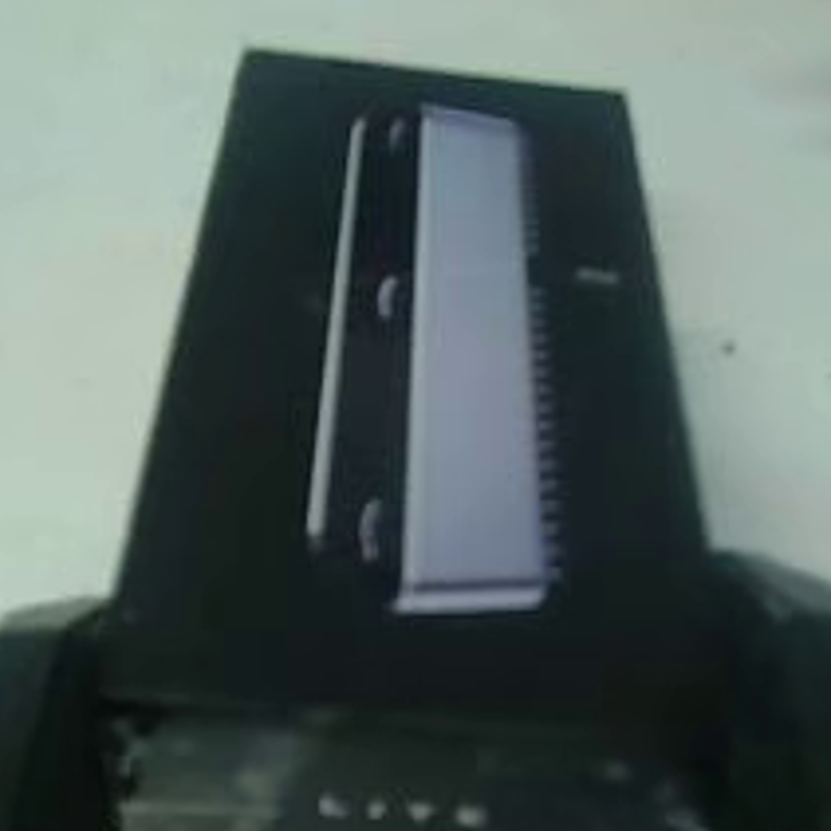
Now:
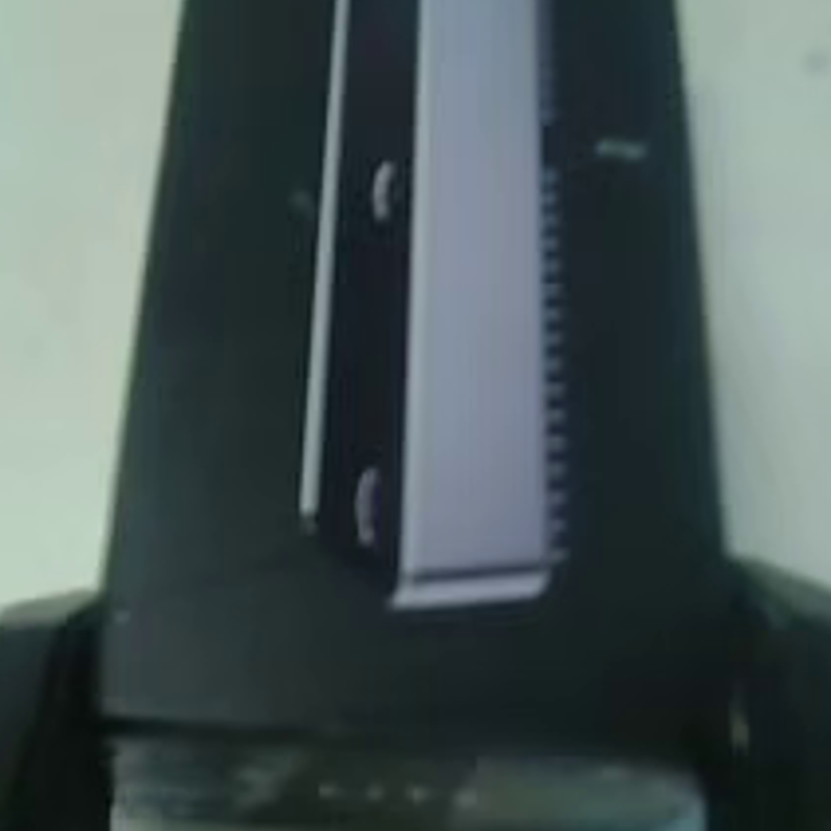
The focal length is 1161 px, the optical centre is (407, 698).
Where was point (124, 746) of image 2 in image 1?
on the gripper
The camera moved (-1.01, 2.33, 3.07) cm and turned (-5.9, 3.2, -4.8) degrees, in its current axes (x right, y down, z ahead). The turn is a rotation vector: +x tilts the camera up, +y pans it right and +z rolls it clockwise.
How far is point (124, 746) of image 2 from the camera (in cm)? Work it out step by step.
In image 1: it moves with the camera, so can't triangulate
Estimated depth ≈ 9.9 cm
